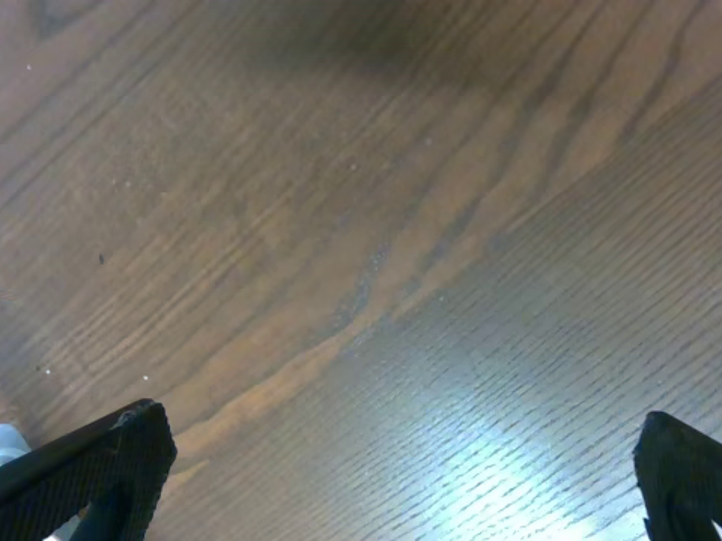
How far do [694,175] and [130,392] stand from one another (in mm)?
326

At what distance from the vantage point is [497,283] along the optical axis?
24.0cm

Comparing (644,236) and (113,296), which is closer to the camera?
(644,236)

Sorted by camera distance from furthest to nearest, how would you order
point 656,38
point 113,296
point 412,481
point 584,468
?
point 113,296, point 412,481, point 584,468, point 656,38

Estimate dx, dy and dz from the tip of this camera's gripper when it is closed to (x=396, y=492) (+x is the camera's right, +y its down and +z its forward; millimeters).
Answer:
(13, 87, 171)

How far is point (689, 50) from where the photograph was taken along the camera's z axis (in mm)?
208

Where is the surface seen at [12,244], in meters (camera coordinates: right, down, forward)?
(-0.211, -0.016, 0.311)

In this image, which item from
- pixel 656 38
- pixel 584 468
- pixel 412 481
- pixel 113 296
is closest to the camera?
pixel 656 38

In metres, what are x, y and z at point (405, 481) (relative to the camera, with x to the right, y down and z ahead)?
(0.025, 0.115, 0.263)

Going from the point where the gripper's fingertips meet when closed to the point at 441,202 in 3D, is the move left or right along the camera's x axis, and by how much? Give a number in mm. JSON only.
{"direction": "right", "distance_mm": 34}

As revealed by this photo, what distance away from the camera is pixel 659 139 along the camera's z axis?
21.5cm

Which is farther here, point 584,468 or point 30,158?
point 30,158

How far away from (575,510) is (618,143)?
185 mm

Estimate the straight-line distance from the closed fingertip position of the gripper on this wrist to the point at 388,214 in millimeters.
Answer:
169

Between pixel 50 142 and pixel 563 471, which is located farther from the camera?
pixel 50 142

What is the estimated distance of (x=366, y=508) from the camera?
271mm

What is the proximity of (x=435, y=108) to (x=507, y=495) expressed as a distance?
7.97 inches

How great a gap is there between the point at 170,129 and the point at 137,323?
11.3cm

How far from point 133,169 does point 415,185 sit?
6.38 inches

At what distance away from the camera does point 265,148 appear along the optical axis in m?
0.26

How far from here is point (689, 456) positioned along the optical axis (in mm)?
73

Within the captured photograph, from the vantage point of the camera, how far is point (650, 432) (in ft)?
0.28

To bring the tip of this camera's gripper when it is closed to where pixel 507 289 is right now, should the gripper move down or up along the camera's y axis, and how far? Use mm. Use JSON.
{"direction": "up", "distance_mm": 25}

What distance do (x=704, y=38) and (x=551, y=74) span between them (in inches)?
2.67

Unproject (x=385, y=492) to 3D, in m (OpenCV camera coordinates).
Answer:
(0.014, 0.122, 0.267)

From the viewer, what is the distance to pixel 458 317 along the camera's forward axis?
0.811 ft

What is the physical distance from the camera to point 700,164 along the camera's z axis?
8.34 inches
